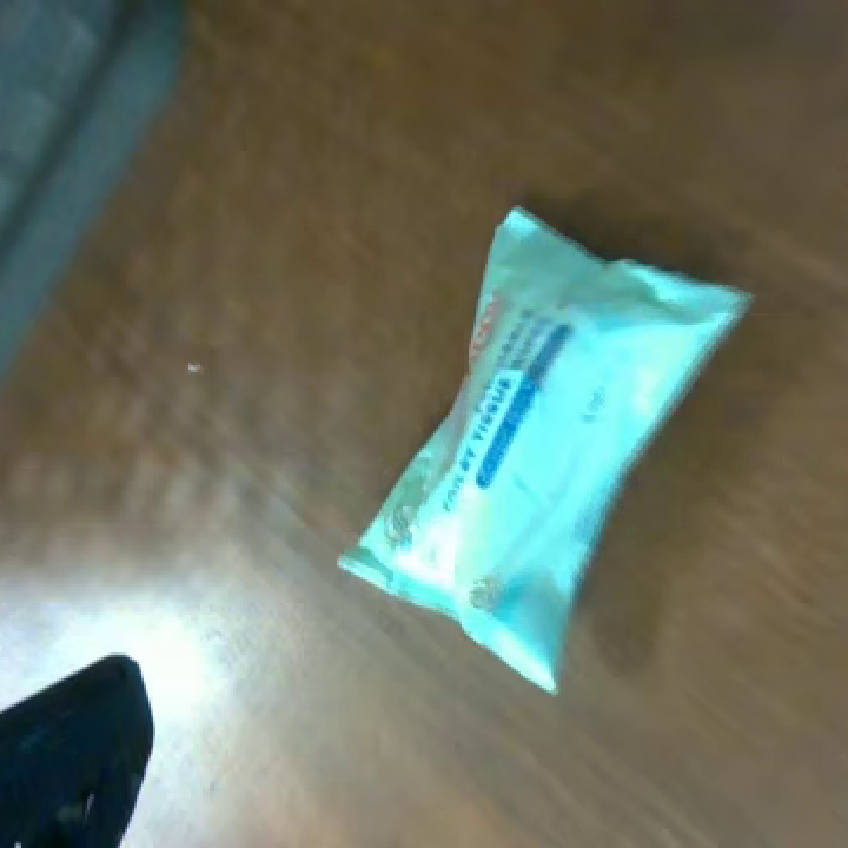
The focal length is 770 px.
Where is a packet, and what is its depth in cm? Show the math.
Pixel: (601, 330)
Edge pixels: (448, 614), (624, 262)
Span in the image = √((624 - 448)² + (614 - 262)²) = 394 px
True span ≈ 11.0 cm
Depth = focal length × true span / span in the image = 770 × 11.0 / 394 = 21.5 cm
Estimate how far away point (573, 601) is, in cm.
23.2
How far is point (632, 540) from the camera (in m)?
0.228
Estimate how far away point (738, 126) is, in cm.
22.7
